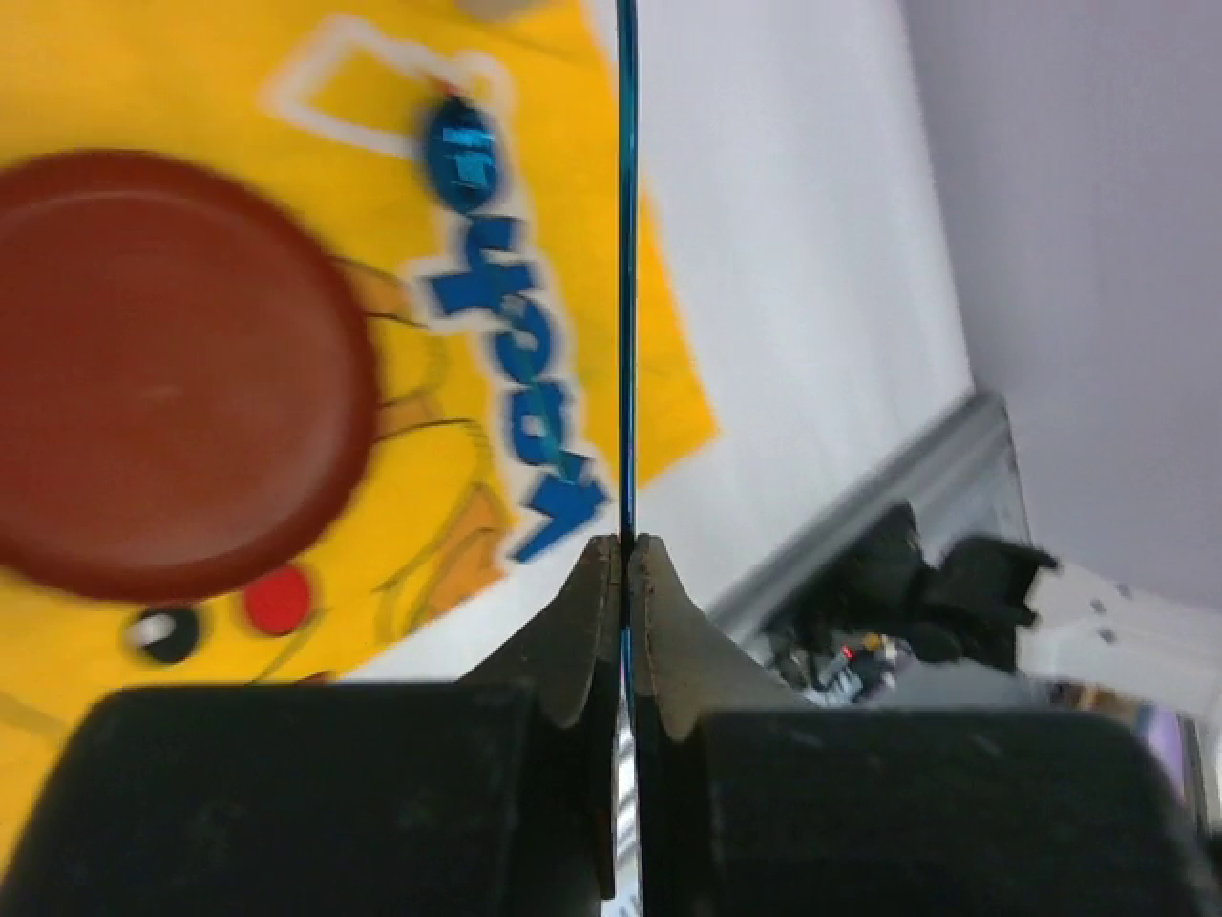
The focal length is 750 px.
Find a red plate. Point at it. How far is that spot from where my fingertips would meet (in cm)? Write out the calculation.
Where the fingertips would meet: pixel (625, 556), depth ≈ 14.9 cm
Red plate: pixel (188, 373), depth ≈ 30.5 cm
Ahead = object depth − fingertip depth = 30.5 − 14.9 = 15.6 cm
Right of the fingertips ≈ -17.9 cm
Down from the fingertips ≈ -5.5 cm
Straight-line distance = √(ahead² + right² + down²) = √(15.6² + (-17.9)² + (-5.5)²) = 24.4 cm
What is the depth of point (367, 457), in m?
0.339
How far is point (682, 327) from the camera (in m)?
0.481
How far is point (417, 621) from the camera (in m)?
0.376
